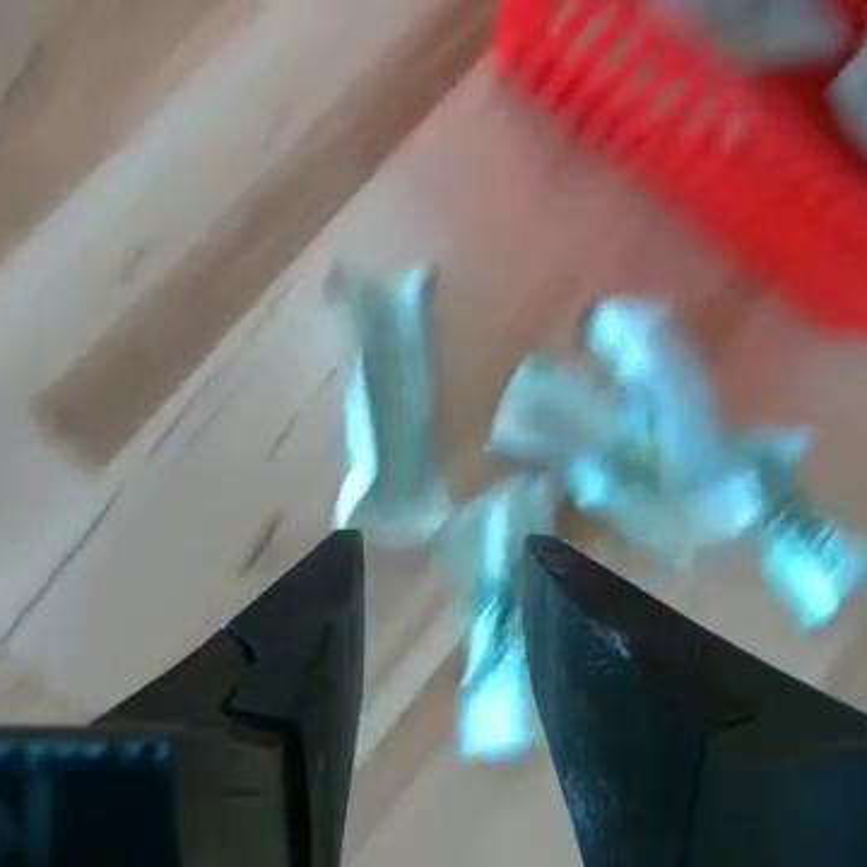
The alignment correction needed for the bright red low-walled plastic basket at [726, 140] in the gripper frame is 66 millimeters right and 59 millimeters up.
The estimated depth of the bright red low-walled plastic basket at [726, 140] from the camera is 171 millimeters.
